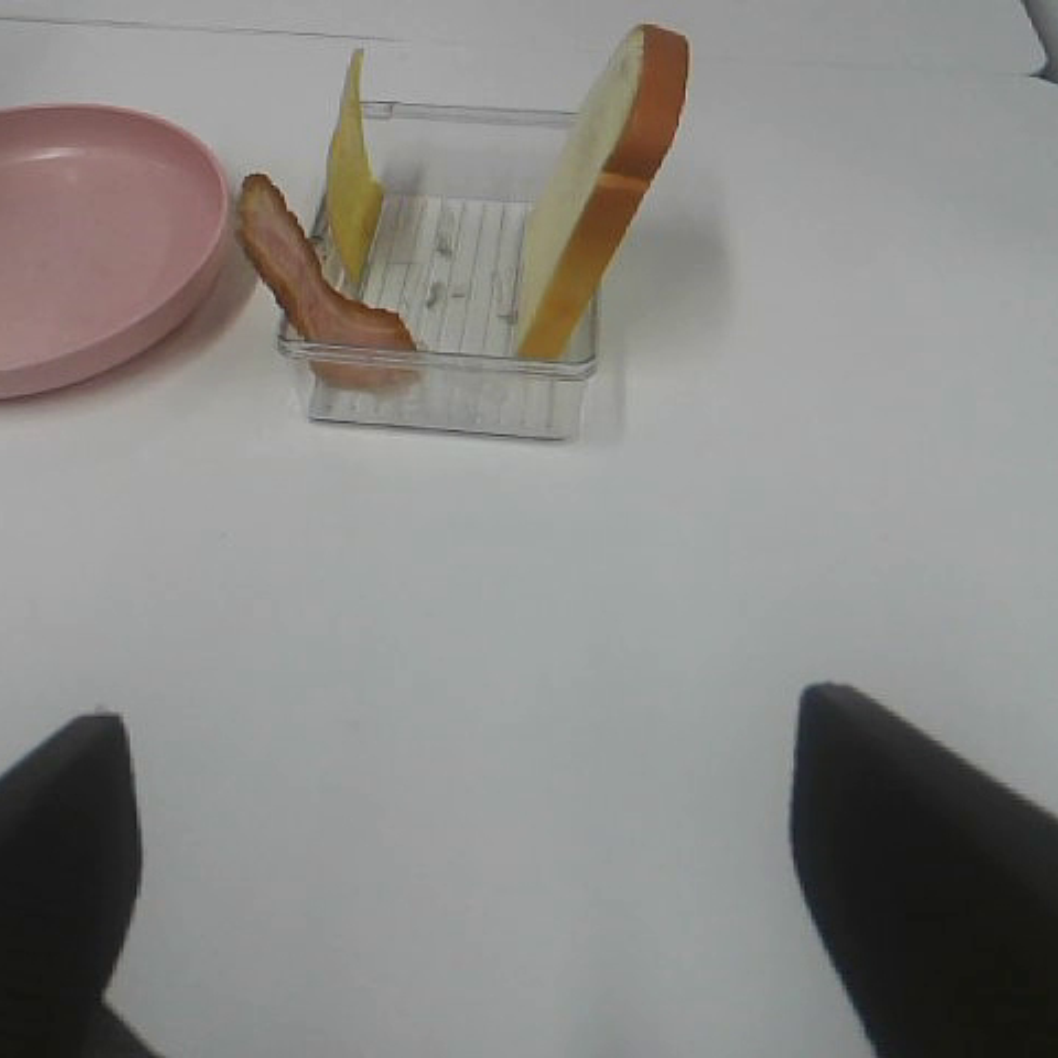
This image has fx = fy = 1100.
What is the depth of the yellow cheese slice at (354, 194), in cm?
50.3
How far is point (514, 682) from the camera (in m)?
0.395
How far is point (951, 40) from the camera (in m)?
0.677
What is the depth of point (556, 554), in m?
0.432
